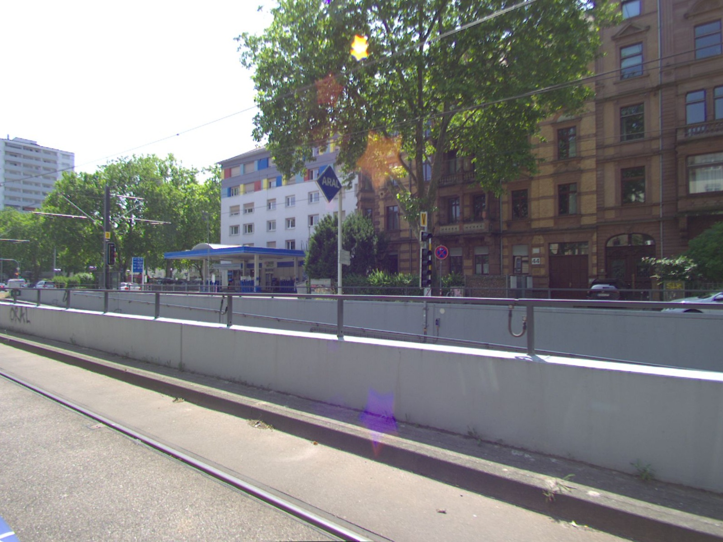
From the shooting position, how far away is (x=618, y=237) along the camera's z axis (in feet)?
108

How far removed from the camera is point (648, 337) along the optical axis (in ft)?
32.7

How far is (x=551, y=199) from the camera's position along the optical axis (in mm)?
30171

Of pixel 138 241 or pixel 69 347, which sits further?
pixel 138 241

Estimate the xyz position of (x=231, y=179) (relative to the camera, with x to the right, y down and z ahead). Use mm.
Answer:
(-19086, -12990, 64789)

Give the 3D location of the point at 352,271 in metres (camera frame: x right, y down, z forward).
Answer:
(-0.69, 0.01, 32.90)

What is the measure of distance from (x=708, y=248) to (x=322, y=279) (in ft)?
72.3

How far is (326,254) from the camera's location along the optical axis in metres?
33.3

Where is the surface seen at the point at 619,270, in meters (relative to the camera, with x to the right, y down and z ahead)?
(15.37, -0.04, 28.35)

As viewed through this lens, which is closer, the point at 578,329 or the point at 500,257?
the point at 578,329

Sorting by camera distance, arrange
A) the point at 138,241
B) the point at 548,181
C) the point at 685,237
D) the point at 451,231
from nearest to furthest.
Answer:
the point at 685,237 < the point at 548,181 < the point at 451,231 < the point at 138,241

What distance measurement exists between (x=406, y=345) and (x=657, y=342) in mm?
6031

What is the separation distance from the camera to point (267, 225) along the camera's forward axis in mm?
60437

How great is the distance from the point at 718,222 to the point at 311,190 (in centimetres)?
3977

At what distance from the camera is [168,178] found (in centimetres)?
7703

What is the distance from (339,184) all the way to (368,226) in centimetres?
760

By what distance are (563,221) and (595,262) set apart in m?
3.10

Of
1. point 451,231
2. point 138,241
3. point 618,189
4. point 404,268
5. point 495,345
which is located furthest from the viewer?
point 138,241

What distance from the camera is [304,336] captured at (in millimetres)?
15939

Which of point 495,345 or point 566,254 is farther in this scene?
point 566,254

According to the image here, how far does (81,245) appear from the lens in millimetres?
63024

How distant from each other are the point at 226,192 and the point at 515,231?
153 ft

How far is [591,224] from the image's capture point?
94.1ft
